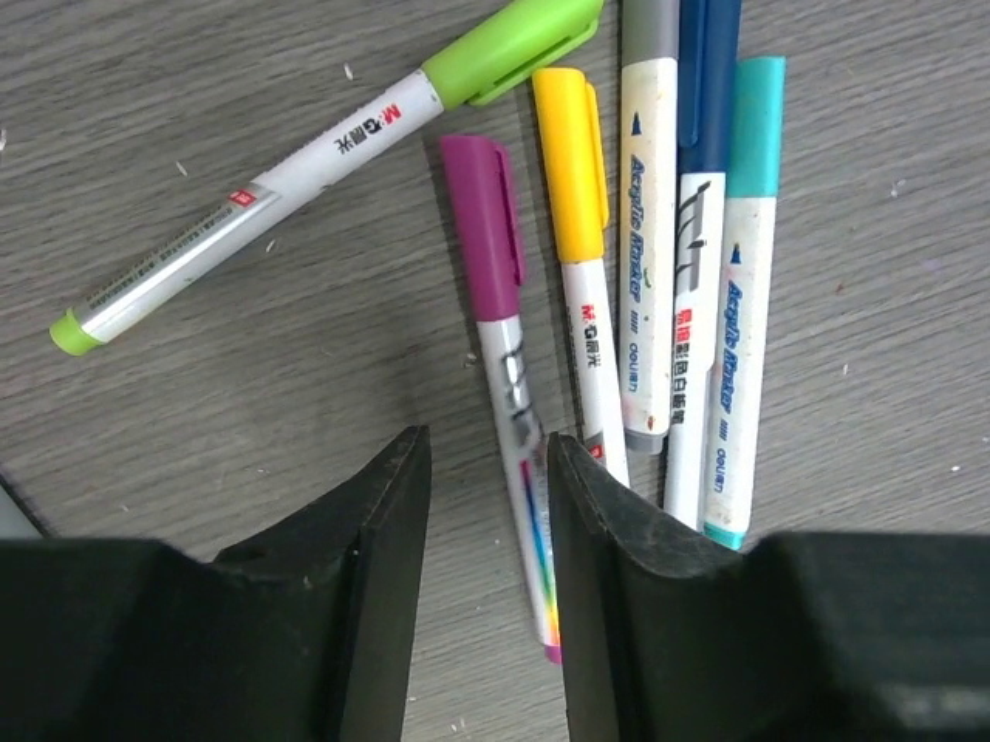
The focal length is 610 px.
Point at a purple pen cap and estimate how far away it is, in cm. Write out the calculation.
Pixel: (475, 161)
Edge pixels: (471, 136), (506, 316)
Size in the image = √((506 − 471)² + (316 − 136)²) = 183 px
Actual size ≈ 4.0 cm
Distance = focal length × actual size ÷ size in the image = 610 × 4.0 ÷ 183 = 13.3 cm
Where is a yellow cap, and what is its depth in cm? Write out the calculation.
Pixel: (565, 96)
Edge pixels: (561, 68), (586, 259)
Size in the image = √((586 − 561)² + (259 − 68)²) = 193 px
Actual size ≈ 4.1 cm
Distance = focal length × actual size ÷ size in the image = 610 × 4.1 ÷ 193 = 13.0 cm
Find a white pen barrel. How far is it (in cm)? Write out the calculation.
Pixel: (751, 217)
Edge pixels: (715, 370), (762, 373)
Size in the image = √((762 − 715)² + (373 − 370)²) = 47 px
Actual size ≈ 1.1 cm
Distance = focal length × actual size ÷ size in the image = 610 × 1.1 ÷ 47 = 14.3 cm
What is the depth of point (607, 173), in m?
0.14
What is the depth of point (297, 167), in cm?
12.8
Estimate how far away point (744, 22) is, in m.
0.14
